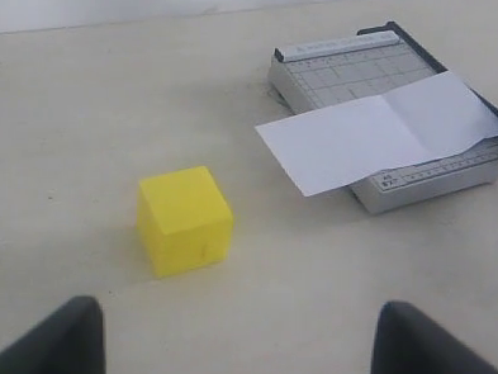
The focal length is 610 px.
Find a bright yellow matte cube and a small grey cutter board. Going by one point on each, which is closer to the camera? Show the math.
Bright yellow matte cube: at (184, 213), depth ~ 48.3 cm
Small grey cutter board: at (319, 74), depth ~ 67.4 cm
Depths: 48.3 < 67.4
Closer: bright yellow matte cube
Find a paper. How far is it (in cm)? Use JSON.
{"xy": [426, 121], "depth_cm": 64.7}
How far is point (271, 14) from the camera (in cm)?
80.8
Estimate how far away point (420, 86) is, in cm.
68.5
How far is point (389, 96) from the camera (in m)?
0.666
